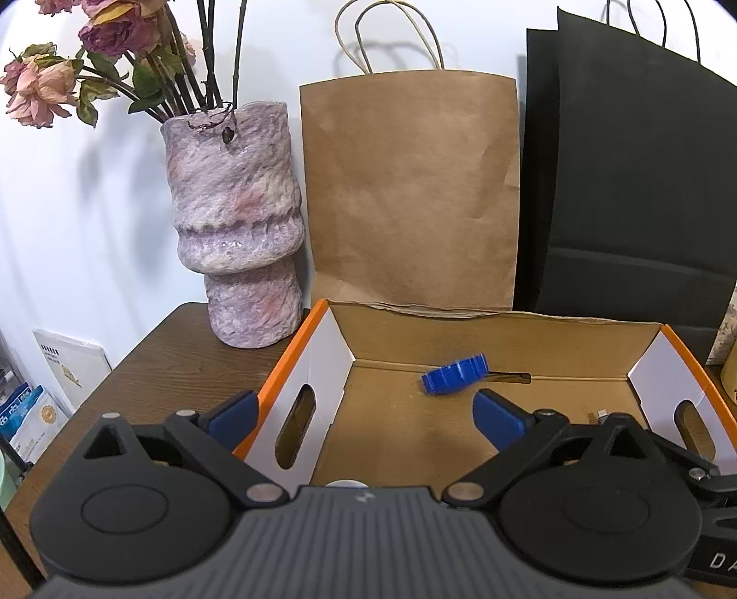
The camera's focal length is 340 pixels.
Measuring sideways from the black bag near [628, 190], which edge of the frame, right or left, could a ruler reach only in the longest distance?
Left
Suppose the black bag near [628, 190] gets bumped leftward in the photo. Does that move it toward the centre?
Yes
